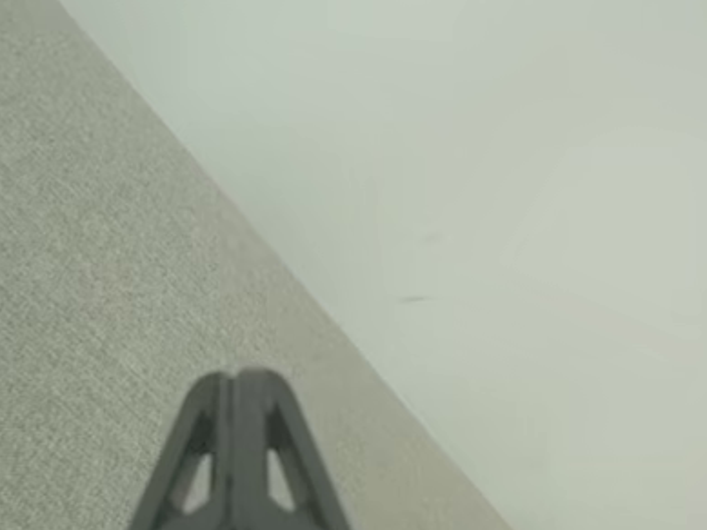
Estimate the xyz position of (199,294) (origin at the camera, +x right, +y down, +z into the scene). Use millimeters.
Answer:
(-57, 11, 327)

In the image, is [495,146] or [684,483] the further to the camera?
[684,483]

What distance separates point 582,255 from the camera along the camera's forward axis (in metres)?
0.65

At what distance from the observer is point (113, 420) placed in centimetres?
23.4

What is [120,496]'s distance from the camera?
219 mm

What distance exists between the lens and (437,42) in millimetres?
584

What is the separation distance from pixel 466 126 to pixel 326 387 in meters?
0.27

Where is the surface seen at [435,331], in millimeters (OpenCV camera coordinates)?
(60, 51, 673)

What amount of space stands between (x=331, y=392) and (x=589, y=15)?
318 millimetres

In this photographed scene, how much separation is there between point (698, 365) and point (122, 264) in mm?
532

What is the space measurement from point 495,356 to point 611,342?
8.4 cm

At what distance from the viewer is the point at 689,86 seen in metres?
0.60

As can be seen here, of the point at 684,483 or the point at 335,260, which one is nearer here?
the point at 335,260

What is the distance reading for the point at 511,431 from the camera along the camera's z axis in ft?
2.35

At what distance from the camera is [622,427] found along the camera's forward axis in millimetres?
718

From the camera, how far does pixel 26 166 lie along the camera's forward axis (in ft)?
0.90

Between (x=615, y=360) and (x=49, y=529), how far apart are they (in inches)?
22.23

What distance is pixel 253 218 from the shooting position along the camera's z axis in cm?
62.6

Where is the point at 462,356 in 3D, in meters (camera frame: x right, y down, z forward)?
(0.082, 0.071, 0.684)

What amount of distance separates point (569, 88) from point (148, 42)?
26.9 cm
